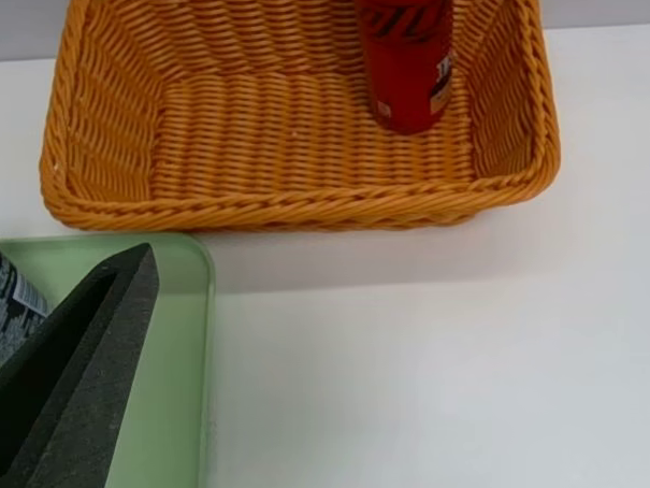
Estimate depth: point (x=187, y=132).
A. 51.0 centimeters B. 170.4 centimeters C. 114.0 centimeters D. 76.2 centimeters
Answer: A.
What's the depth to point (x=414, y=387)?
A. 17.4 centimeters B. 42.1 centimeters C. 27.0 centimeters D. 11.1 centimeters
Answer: B.
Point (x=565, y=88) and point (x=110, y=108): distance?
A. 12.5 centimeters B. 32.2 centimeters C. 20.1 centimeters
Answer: B.
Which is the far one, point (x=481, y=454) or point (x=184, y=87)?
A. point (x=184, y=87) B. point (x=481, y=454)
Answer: A.
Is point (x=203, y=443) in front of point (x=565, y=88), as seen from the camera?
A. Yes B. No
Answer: A.
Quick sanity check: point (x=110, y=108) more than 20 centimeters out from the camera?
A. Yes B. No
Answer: A.
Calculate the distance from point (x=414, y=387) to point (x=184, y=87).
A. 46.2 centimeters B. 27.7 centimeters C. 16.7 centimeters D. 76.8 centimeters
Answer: B.
